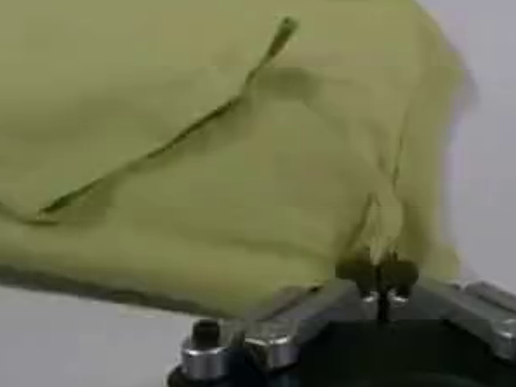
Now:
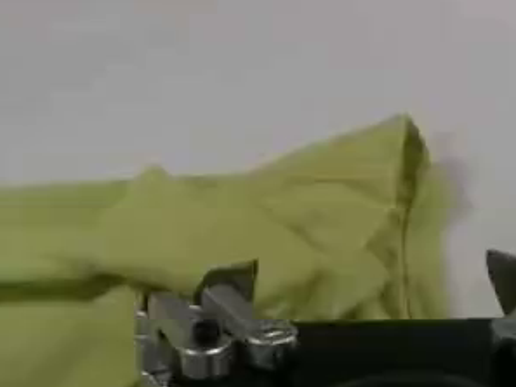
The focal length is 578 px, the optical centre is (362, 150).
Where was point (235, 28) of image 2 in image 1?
out of view
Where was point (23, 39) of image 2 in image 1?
out of view
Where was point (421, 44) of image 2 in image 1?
out of view
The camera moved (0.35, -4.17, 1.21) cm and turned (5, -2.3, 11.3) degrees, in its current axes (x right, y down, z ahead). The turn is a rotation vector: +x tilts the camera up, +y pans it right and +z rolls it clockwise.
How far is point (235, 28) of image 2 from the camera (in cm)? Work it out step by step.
Same point in image 1: out of view, so can't triangulate
Depth ≈ 51.7 cm
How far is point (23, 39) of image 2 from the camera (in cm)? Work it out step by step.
Same point in image 1: out of view, so can't triangulate
Depth ≈ 51.3 cm
